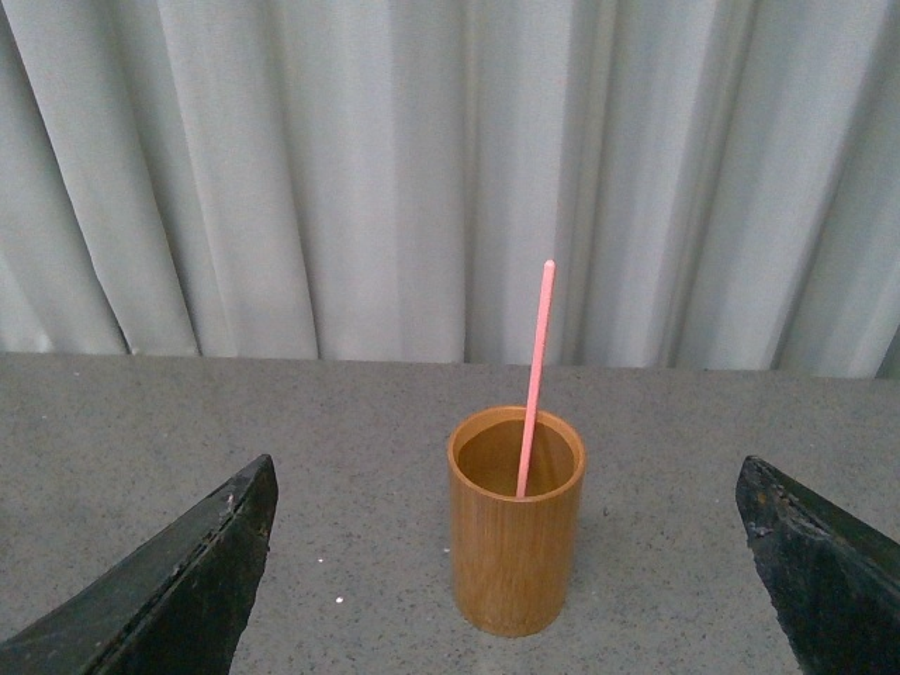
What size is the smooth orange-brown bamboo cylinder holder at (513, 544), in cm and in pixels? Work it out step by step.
True size ≈ 14.8 cm
Edges: (516, 407), (516, 636)
Apparent size = 636 − 407 = 229 px
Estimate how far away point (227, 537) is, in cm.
8.0
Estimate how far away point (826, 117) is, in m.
0.503
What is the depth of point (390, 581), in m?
0.402
